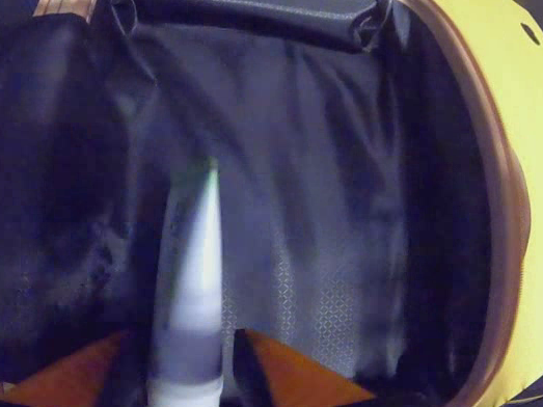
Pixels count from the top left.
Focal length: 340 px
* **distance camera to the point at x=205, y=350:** 11 cm
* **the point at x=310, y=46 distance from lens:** 20 cm
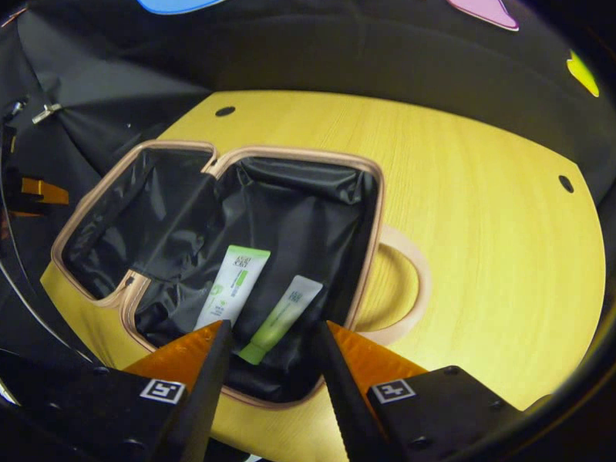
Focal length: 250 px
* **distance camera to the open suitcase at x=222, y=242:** 31 cm
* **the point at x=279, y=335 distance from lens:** 23 cm
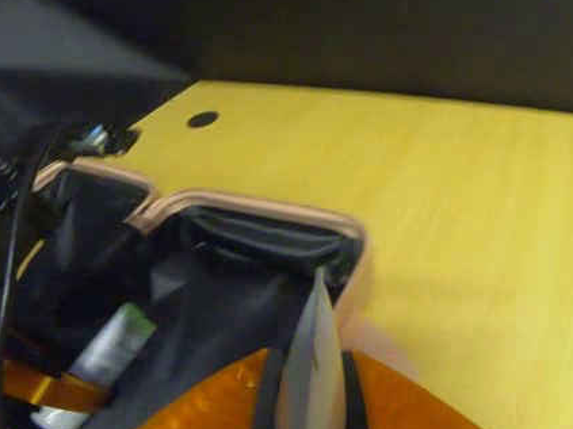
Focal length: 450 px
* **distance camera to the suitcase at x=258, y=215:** 37 cm
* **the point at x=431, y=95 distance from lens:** 56 cm
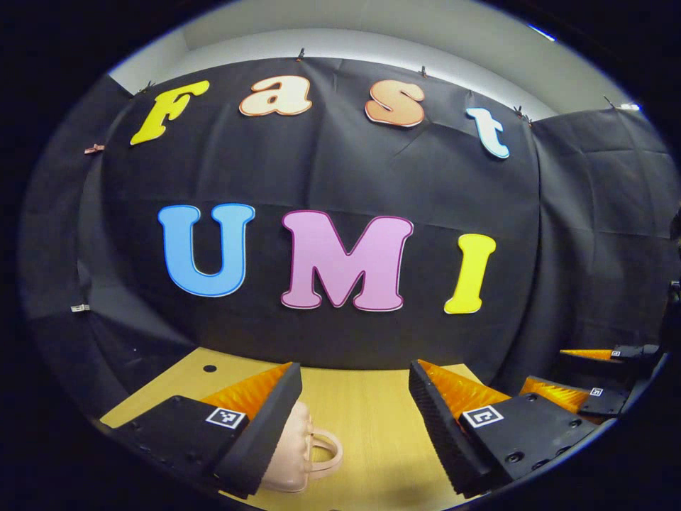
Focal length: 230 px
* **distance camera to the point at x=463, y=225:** 56 cm
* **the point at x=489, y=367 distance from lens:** 58 cm
